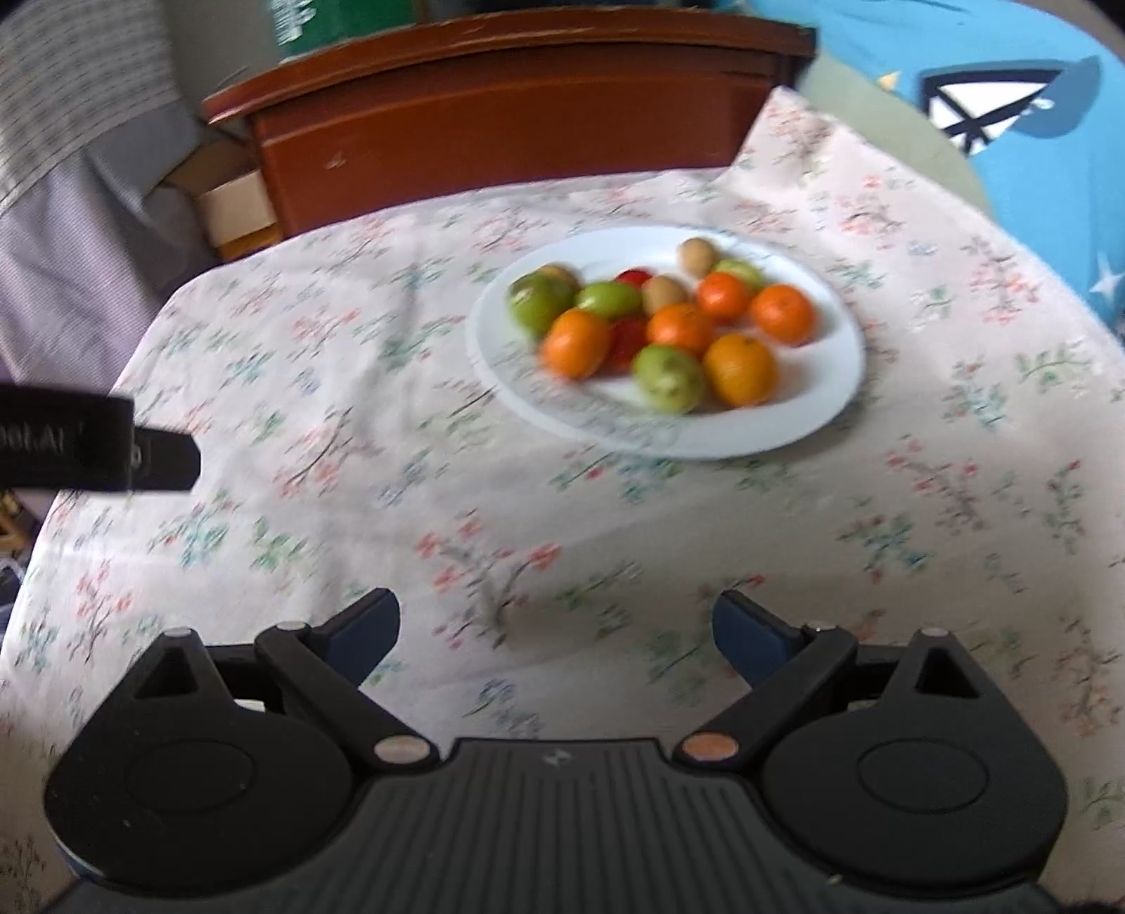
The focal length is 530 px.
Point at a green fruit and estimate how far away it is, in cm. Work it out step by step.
Position in the image: (673, 382)
Edges: (652, 345), (690, 411)
Apparent size = √((690 − 652)² + (411 − 345)²) = 76 px
True size ≈ 3.2 cm
Distance from the camera = focal length × true size ÷ apparent size = 530 × 3.2 ÷ 76 = 22.3 cm
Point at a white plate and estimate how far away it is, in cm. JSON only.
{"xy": [822, 372], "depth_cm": 22.6}
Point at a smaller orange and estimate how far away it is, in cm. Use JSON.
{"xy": [677, 325], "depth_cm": 22.9}
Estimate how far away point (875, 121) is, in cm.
25.1
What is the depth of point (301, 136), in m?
0.32
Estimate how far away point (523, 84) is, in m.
0.32
